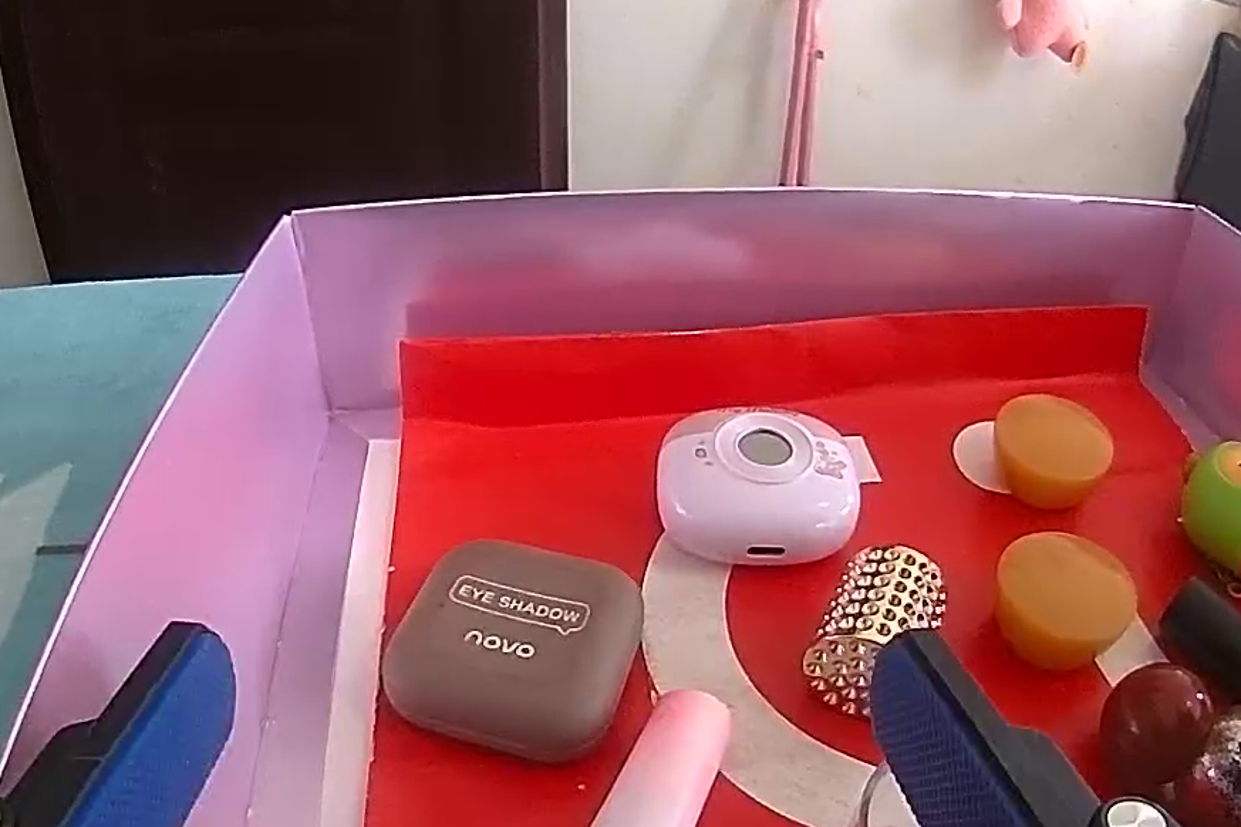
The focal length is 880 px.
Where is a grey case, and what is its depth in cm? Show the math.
Position in the image: (511, 654)
Edges: (404, 618), (625, 676)
Apparent size = sqrt((625 - 404)**2 + (676 - 618)**2) = 228 px
Physical size ~ 4.7 cm
Depth = focal length * physical size / apparent size = 880 * 4.7 / 228 = 18.1 cm
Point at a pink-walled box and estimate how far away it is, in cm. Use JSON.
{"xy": [250, 512], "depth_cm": 19.2}
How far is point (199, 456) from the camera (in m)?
0.17
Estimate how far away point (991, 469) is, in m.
0.23
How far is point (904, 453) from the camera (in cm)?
24.2
